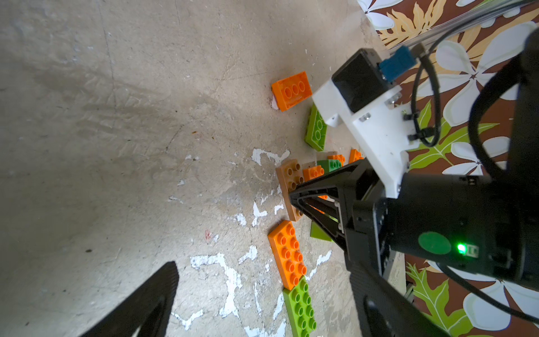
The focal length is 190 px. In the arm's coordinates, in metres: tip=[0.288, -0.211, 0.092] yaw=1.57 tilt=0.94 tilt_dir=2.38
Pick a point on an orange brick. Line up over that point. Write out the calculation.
Orange brick: at (283, 241)
Going straight down, the gripper lands at: (199, 244)
Gap right in the picture ≈ 0.090 m
Gap up in the picture ≈ -0.010 m
Picture right, in the arm's axes = (cos(yaw), sin(yaw)) = (cos(1.57), sin(1.57)) = (0.001, 1.000)
Picture up, in the arm's axes = (-sin(yaw), cos(yaw)) = (-1.000, 0.001)
Move = gap right · picture right + gap up · picture up = 0.090 · (0.001, 1.000) + (-0.010) · (-1.000, 0.001) = (0.010, 0.090) m
Target = tip + move = (0.288, -0.211) + (0.010, 0.090) = (0.298, -0.121) m
Length of the move = √(0.010² + 0.090²) = 0.091 m
Lined up before moving (within 0.02 m)? 0.091 ≥ 0.02, so no
